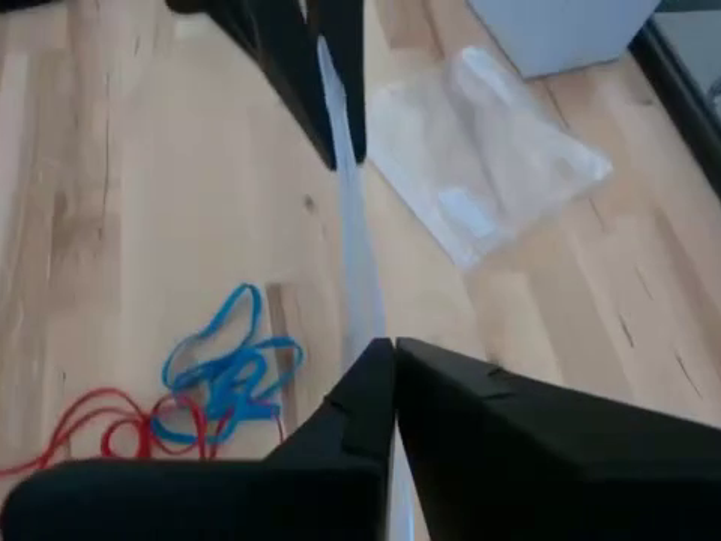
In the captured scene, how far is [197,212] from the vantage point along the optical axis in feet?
1.087

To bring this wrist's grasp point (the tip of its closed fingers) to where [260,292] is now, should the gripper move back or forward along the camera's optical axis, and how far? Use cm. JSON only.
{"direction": "forward", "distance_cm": 20.2}

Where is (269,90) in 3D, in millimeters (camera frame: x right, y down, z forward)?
(-73, -143, 386)

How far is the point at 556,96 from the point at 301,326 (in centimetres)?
29.9

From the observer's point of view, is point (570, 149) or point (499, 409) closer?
point (499, 409)

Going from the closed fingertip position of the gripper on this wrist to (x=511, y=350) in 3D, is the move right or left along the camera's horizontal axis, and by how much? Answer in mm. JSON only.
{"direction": "right", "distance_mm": 89}

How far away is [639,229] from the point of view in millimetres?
368

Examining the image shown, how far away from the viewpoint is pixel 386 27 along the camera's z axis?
0.435 meters

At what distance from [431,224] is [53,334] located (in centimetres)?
25.3

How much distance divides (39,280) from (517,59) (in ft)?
1.330

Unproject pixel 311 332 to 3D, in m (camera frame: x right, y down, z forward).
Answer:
(-0.031, 0.039, 0.303)

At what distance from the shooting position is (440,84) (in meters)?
0.409

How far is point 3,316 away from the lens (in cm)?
28.5

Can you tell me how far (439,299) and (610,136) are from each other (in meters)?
0.220

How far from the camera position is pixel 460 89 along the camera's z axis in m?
0.409

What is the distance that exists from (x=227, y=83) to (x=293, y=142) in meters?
0.079

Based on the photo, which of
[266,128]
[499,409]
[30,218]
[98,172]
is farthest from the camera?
[266,128]

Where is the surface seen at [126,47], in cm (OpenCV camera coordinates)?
(-19.2, -18.3, 39.1)

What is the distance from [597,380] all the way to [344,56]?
0.279 meters

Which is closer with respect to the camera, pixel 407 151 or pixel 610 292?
pixel 610 292

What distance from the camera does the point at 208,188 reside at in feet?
1.118

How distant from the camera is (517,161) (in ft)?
1.250

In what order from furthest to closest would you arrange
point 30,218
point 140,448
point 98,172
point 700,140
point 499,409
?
point 700,140
point 98,172
point 30,218
point 140,448
point 499,409

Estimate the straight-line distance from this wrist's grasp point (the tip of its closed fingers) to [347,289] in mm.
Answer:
210

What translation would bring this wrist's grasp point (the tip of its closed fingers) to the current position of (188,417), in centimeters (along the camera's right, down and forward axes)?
(-10.5, 6.4, 16.2)

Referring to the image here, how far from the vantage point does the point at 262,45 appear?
111 millimetres

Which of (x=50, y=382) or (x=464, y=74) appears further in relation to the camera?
(x=464, y=74)
